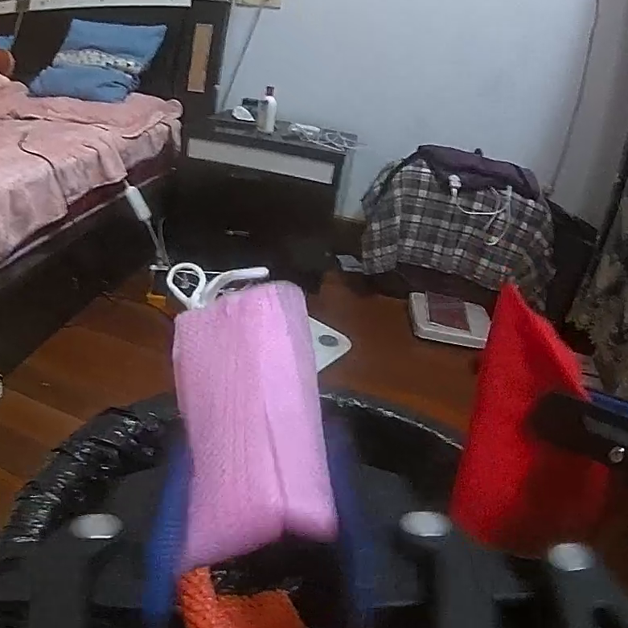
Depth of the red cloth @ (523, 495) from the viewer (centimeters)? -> About 15.5 cm.
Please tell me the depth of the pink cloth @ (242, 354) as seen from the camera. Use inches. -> About 4.5 in.
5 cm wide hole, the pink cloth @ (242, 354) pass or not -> Yes.
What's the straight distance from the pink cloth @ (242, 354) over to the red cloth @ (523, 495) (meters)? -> About 0.126 m.
